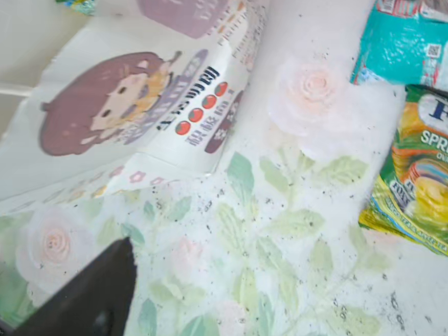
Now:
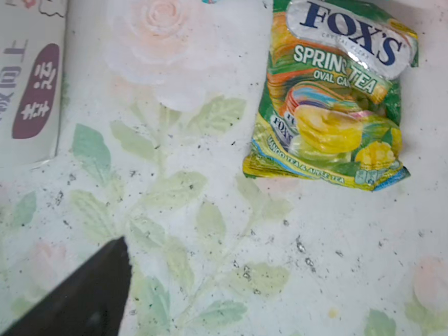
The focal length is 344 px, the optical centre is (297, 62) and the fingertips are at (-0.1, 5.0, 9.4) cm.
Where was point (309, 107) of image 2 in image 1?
[429, 179]
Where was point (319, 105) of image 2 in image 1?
[438, 179]
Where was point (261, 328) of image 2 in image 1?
out of view
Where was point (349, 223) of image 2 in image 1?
[440, 292]
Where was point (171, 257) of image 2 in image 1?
[282, 280]
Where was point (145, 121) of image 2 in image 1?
[286, 162]
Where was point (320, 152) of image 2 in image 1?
[432, 218]
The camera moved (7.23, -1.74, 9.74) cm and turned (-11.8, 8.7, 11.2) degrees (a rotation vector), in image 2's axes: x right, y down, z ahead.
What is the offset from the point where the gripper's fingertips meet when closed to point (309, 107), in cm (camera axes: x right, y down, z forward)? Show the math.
Same point in image 1: (429, 179)
Lens distortion: small
With the camera's turn undone = (429, 179) rotated by (11.8, -8.7, -11.2) degrees = (380, 81)
Disparity in x = 380 - 309 = 71 px
Pixels from centre = 380 - 297 = 83 px
Depth = (focal length * move right - pixels from centre * move ahead) / disparity = (344 * 7.23 - 83 * 9.74) / 71 = (2487.12 - 808.42) / 71 = 1678.7 / 71 = 23.6 cm
Right of the camera ~ 0.8 cm
Down from the camera ~ 2.9 cm
From the fingertips = (right, down, depth) - fingertips = (0.8, 2.9, 23.6) - (-0.1, 5.0, 9.4) = (0.9, -2.1, 14.2) cm
Between the fingers? no
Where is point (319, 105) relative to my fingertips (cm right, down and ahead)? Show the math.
Same point in image 1: (438, 179)
Lens distortion: small
With the camera's turn undone = (438, 179) rotated by (11.8, -8.7, -11.2) degrees = (388, 79)
Disparity in x = 388 - 319 = 69 px
Pixels from centre = 388 - 297 = 91 px
Depth = (focal length * move right - pixels from centre * move ahead) / disparity = (344 * 7.23 - 91 * 9.74) / 69 = (2487.12 - 886.34) / 69 = 1600.78 / 69 = 23.2 cm
Right of the camera ~ 1.5 cm
Down from the camera ~ 2.7 cm
From the fingertips = (right, down, depth) - fingertips = (1.5, 2.7, 23.2) - (-0.1, 5.0, 9.4) = (1.6, -2.3, 13.8) cm
Between the fingers? no
